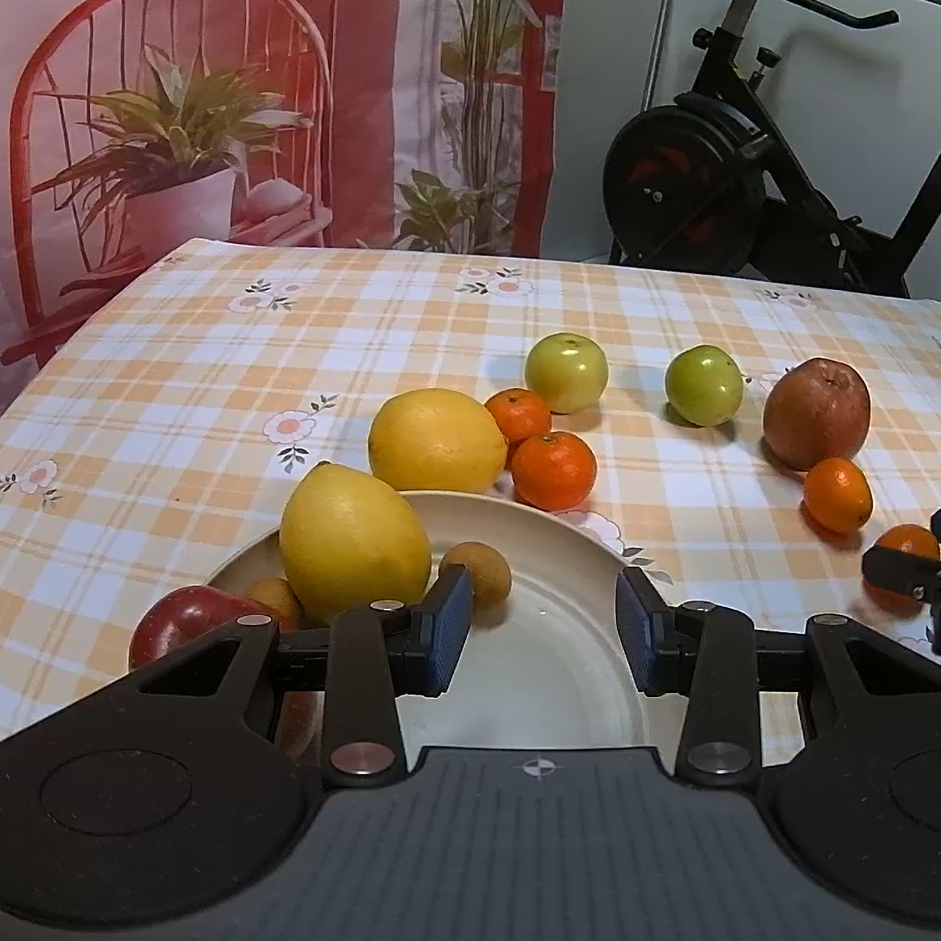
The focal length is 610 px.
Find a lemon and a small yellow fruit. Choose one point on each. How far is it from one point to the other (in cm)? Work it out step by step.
Lemon: pixel (429, 438), depth: about 26.0 cm
Small yellow fruit: pixel (493, 576), depth: about 22.7 cm
Gap across the image: about 6.0 cm
Depth gap = 26.0 - 22.7 = 3.3 cm
Distance = sqrt(gap across the image^2 + depth gap^2) = sqrt(6.0^2 + 3.3^2) = 6.8 cm
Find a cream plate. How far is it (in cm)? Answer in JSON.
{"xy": [542, 675], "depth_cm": 22.0}
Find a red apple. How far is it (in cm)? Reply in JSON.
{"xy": [817, 408], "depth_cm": 30.2}
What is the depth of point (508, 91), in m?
0.893
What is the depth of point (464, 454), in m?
0.265
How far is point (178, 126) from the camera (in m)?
0.499
